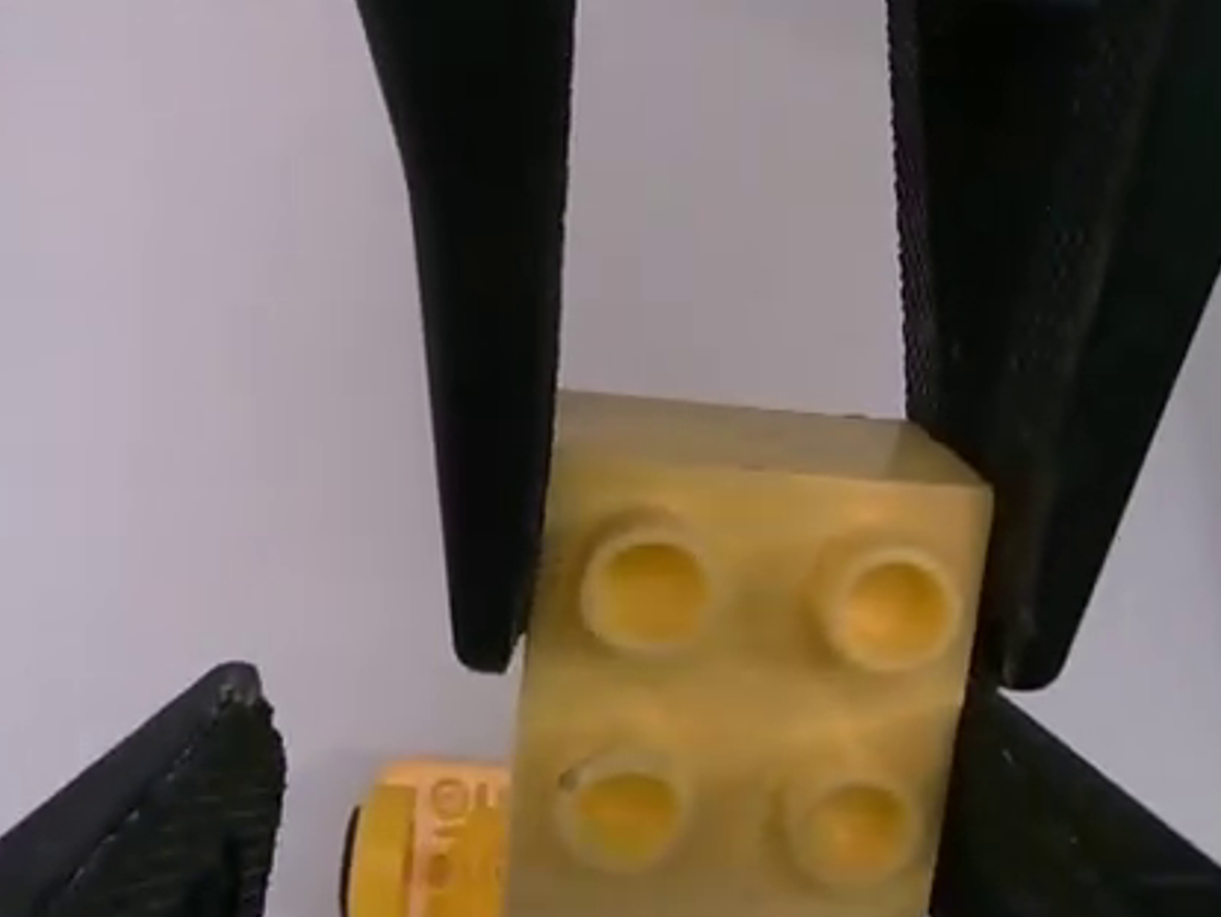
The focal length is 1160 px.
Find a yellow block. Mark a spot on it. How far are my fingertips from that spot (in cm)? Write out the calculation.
Where the fingertips would meet: at (582, 729), depth ≈ 9.5 cm
Yellow block: at (753, 691), depth ≈ 7.8 cm
Forward = object depth - fingertip depth = 7.8 - 9.5 = -1.7 cm
Right of the fingertips ≈ 1.2 cm
Down from the fingertips ≈ -0.9 cm
Straight-line distance = √(forward² + right² + down²) = √((-1.7)² + 1.2² + (-0.9)²) = 2.3 cm
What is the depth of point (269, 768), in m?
0.094
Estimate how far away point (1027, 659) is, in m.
0.078
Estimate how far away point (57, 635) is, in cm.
30.3
